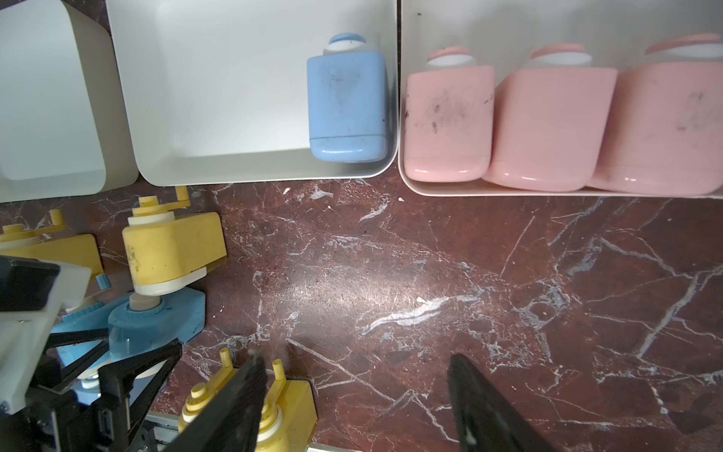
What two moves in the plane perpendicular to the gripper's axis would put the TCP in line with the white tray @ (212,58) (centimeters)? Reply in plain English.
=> The alignment correction needed for the white tray @ (212,58) in the end effector's frame is 15.2 centimeters left and 11.2 centimeters up.
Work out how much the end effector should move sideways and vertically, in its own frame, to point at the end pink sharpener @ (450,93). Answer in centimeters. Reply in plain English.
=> To center the end pink sharpener @ (450,93) on the tool axis, the gripper moves 5.6 centimeters right and 8.4 centimeters up.
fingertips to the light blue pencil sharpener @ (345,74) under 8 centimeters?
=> No.
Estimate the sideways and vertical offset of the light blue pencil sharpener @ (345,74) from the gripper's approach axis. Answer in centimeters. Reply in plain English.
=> To center the light blue pencil sharpener @ (345,74) on the tool axis, the gripper moves 0.8 centimeters left and 9.4 centimeters up.
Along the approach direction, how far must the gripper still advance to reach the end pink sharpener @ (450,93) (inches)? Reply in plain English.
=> The along-axis distance from the fingertips to the end pink sharpener @ (450,93) works out to 4.3 inches.
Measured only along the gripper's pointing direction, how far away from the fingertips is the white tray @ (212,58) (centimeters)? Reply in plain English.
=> The axial distance from the jaws to the white tray @ (212,58) is 24.4 centimeters.
